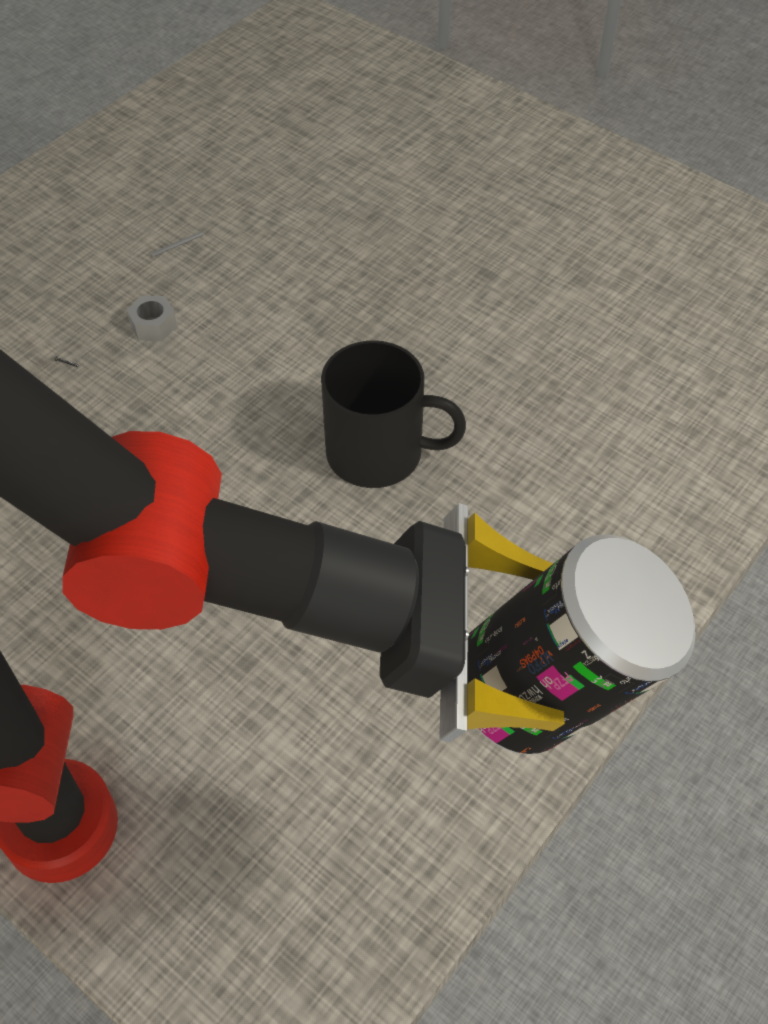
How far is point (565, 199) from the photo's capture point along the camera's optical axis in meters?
1.186

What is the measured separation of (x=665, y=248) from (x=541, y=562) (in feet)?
2.173

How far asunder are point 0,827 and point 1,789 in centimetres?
12.2

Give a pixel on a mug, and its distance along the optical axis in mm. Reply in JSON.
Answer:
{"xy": [385, 436], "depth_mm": 915}

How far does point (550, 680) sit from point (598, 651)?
36 mm

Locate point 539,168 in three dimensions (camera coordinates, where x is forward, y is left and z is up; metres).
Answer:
(1.215, -0.165, 0.364)

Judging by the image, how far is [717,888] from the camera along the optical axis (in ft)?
5.090

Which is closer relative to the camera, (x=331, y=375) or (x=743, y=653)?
(x=331, y=375)

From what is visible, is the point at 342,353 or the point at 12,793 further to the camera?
the point at 342,353

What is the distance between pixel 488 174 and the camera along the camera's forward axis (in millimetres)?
1210

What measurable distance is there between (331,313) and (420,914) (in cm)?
56.6

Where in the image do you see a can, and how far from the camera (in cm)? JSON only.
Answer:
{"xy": [584, 638], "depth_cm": 50.6}

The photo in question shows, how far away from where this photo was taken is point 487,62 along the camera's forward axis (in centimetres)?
266.8

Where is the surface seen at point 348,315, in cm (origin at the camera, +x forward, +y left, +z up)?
(108.8, 3.4, 18.6)

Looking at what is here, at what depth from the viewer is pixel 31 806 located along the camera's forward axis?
0.675 m

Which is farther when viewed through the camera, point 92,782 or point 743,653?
point 743,653

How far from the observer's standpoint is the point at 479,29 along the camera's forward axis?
9.011ft

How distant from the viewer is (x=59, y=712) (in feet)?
2.275

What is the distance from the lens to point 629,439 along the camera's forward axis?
3.279 ft
